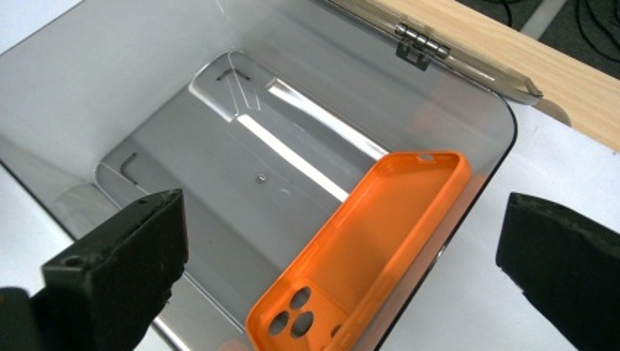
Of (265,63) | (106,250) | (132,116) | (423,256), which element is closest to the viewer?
(106,250)

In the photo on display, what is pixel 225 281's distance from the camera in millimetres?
213

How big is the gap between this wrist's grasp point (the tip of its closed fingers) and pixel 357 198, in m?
0.12

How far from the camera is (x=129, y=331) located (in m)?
0.06

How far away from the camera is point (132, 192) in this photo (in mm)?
239

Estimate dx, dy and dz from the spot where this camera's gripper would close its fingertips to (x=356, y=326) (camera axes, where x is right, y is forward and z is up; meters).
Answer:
(0.012, 0.027, -0.060)

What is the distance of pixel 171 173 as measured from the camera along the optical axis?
0.804 ft

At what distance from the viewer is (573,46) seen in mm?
1235

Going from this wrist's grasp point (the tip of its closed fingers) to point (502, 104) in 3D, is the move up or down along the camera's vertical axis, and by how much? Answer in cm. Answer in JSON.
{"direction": "up", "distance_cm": 4.1}

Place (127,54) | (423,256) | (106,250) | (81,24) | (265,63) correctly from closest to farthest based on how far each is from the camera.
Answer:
(106,250) < (423,256) < (81,24) < (127,54) < (265,63)

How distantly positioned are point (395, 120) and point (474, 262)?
120 millimetres

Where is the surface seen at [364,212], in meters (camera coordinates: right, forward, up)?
(0.037, 0.216, -0.025)

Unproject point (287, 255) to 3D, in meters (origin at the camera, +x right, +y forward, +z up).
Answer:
(-0.015, 0.219, -0.055)

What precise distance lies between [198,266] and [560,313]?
200 mm

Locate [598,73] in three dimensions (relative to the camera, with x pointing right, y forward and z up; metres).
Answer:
(0.272, 0.297, 0.095)

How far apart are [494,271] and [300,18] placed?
0.27 metres

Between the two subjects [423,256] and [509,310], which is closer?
[423,256]

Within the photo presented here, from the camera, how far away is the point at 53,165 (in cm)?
22.6

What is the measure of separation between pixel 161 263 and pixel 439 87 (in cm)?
26.2

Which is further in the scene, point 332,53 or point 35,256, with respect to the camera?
point 332,53

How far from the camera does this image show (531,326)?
0.20 metres

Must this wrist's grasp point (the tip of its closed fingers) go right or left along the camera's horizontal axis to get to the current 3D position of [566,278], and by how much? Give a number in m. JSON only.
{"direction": "right", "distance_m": 0.047}

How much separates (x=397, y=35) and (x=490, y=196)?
0.14 meters

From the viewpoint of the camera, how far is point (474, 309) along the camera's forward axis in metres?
0.20

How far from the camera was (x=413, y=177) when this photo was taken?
20.8cm

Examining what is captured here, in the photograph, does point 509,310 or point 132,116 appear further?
point 132,116

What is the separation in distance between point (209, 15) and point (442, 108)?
0.20m
